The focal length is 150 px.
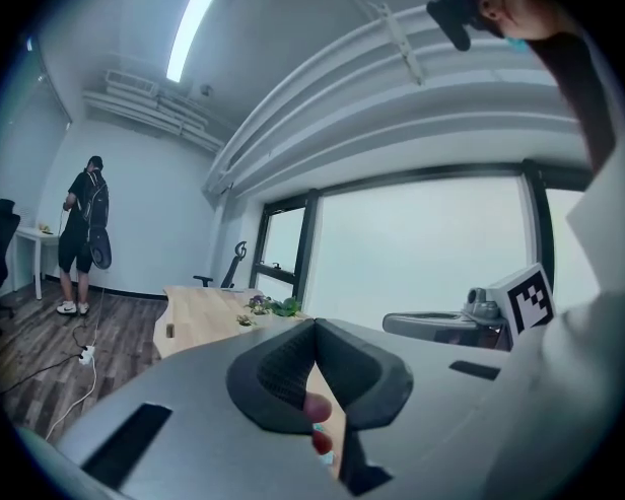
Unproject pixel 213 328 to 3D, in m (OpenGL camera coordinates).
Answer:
(-0.424, -0.339, -0.553)

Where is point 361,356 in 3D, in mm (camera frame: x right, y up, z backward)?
(24, -53, -65)

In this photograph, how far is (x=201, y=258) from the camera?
7.741 ft

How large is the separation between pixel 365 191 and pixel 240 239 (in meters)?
1.578

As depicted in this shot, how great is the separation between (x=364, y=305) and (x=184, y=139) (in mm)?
3669

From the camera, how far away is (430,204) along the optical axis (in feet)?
2.780

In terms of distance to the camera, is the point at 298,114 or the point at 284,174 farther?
the point at 284,174

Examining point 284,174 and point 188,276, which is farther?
point 188,276

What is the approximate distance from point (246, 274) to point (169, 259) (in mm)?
1449

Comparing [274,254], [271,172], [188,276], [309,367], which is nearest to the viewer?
[309,367]

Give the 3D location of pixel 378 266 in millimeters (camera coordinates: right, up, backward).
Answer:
(470, -116, -1034)

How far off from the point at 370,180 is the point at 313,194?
1.878ft

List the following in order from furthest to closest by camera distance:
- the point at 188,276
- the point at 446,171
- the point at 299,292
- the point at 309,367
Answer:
the point at 188,276
the point at 299,292
the point at 446,171
the point at 309,367

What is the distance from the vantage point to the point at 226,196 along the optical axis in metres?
2.303

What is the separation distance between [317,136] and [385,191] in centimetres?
68.6

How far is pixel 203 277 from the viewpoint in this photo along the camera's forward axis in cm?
164.6

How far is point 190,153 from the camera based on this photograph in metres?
2.016

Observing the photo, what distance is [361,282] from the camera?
1098mm

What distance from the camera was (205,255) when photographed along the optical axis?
2409 mm

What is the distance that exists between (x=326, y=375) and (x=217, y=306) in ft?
3.043

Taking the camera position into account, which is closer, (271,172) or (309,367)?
(309,367)

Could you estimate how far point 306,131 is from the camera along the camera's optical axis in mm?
1000

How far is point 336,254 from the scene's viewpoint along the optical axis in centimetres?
129.0
